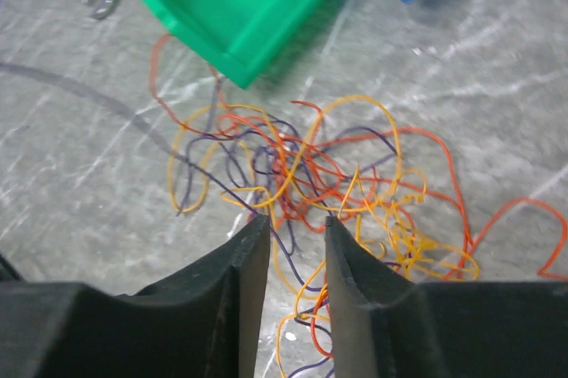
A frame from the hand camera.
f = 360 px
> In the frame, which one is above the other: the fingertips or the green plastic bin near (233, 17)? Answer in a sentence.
In the frame, the green plastic bin near (233, 17) is above the fingertips.
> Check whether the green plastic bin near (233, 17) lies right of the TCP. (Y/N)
N
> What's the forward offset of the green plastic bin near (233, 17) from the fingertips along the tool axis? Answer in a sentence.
Along where the gripper points, the separation between its tips and the green plastic bin near (233, 17) is 243 mm.
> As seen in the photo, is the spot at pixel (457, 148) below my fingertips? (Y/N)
N.
